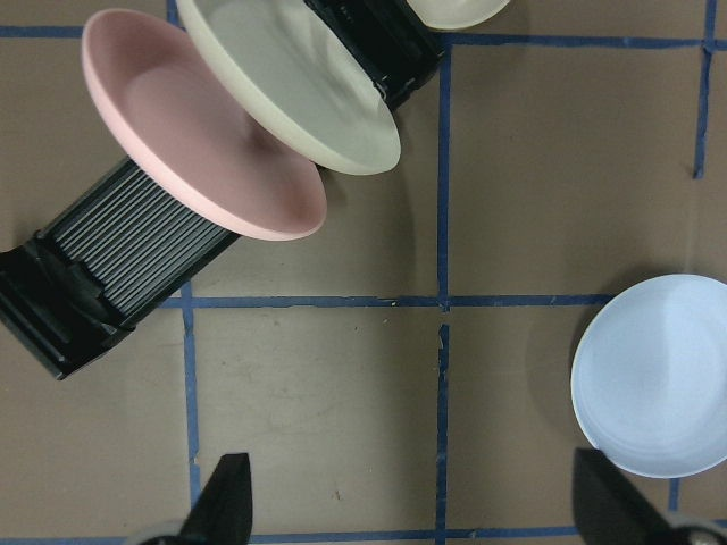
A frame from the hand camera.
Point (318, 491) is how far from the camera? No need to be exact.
52 cm.
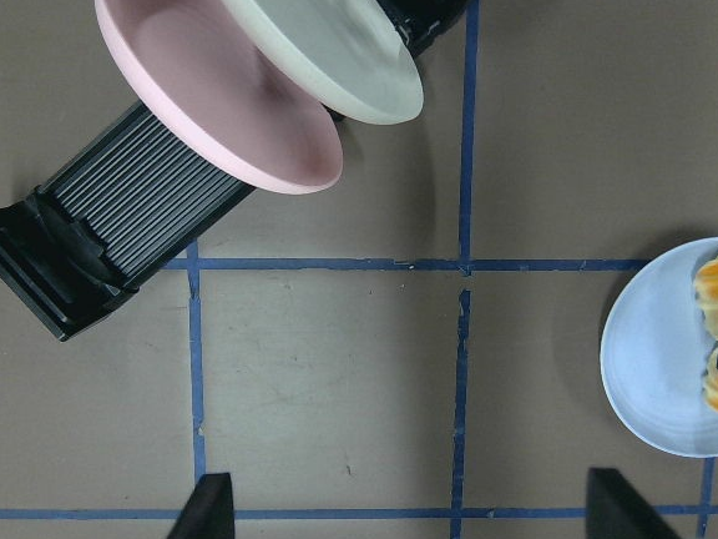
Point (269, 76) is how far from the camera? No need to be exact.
47 cm.
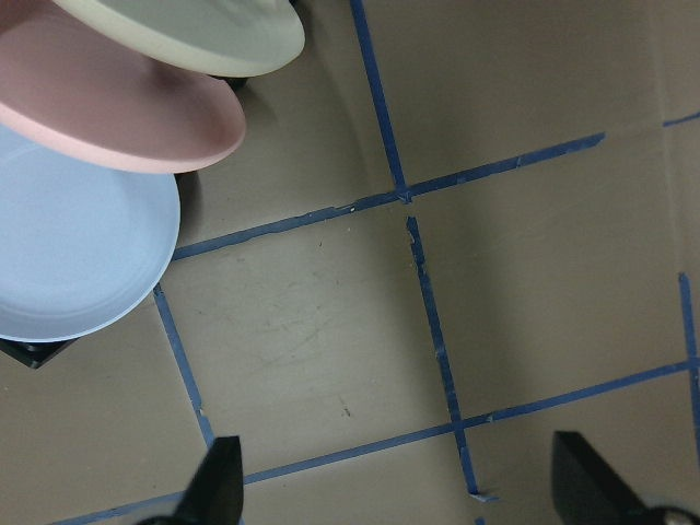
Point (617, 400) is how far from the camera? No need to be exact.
51 cm.
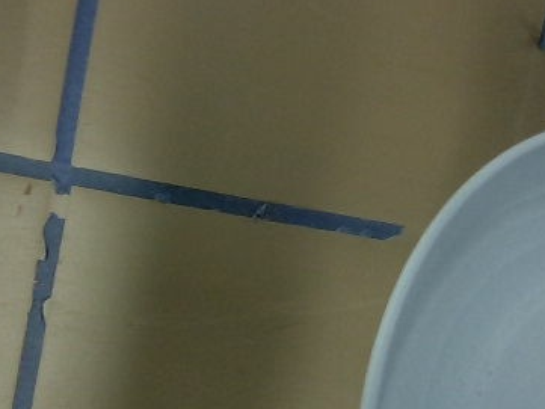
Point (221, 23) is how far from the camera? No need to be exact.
37 cm.
